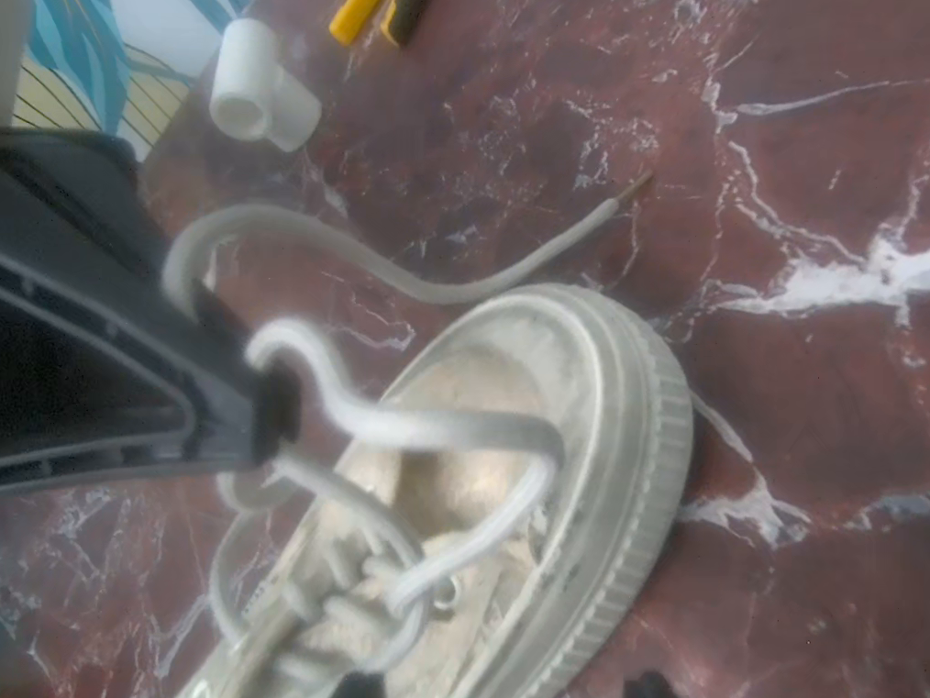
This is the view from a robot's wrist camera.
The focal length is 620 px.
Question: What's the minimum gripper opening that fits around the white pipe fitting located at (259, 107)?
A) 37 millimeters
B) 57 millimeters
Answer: B) 57 millimeters

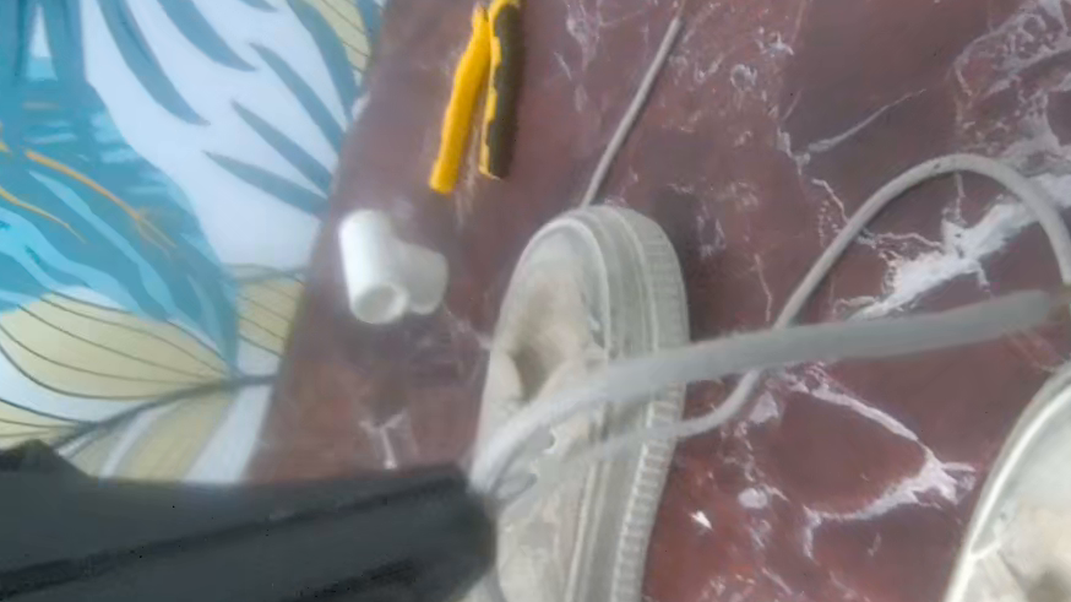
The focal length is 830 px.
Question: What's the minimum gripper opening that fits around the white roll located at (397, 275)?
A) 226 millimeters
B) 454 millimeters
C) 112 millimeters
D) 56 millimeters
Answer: D) 56 millimeters

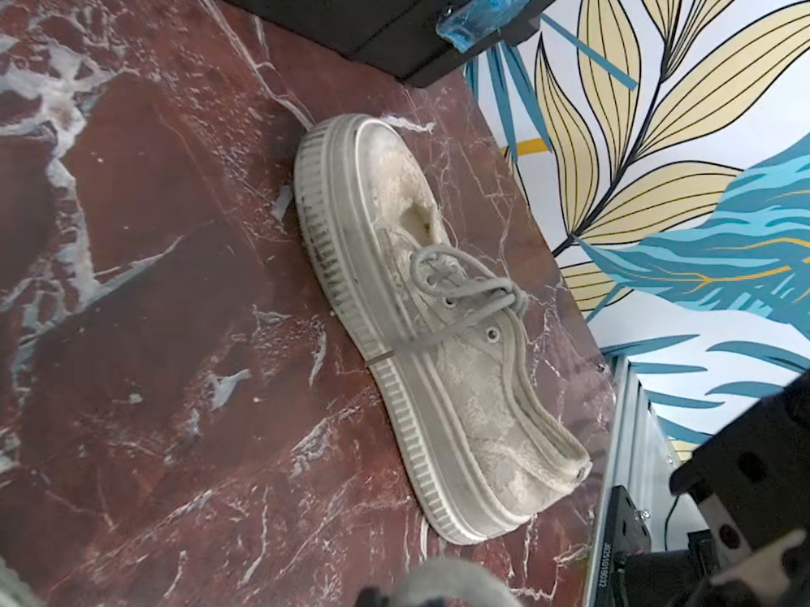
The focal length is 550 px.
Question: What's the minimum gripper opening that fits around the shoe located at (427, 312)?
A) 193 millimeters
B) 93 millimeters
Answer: B) 93 millimeters

